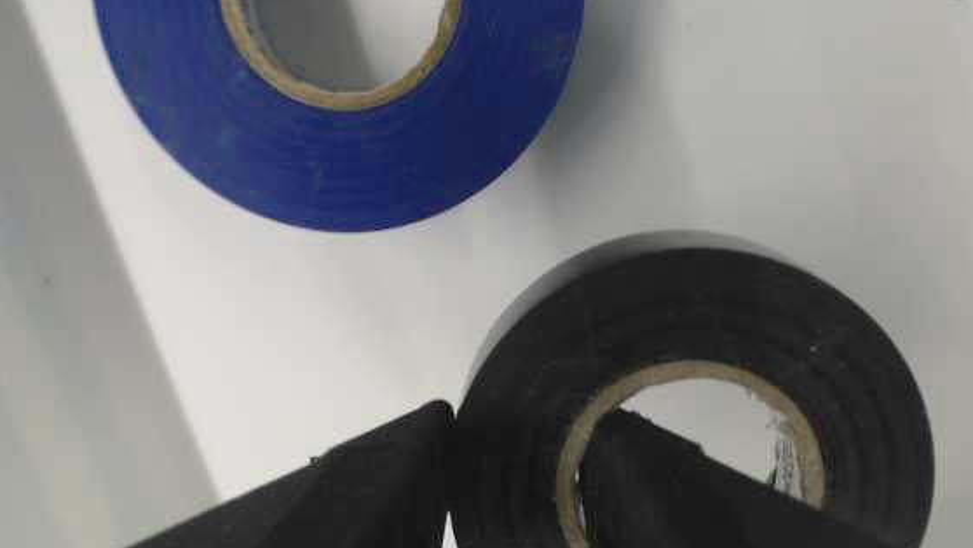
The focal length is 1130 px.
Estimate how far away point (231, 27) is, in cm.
17.2
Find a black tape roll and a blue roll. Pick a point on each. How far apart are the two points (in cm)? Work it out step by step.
Black tape roll: at (703, 308), depth ≈ 14.3 cm
Blue roll: at (339, 124), depth ≈ 17.7 cm
Offset across the image ≈ 6.0 cm
Depth offset = 17.7 - 14.3 = 3.4 cm
Total distance = √(offset across the image² + depth offset²) = √(6.0² + 3.4²) = 6.9 cm
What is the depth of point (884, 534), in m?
0.151
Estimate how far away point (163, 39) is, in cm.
17.1
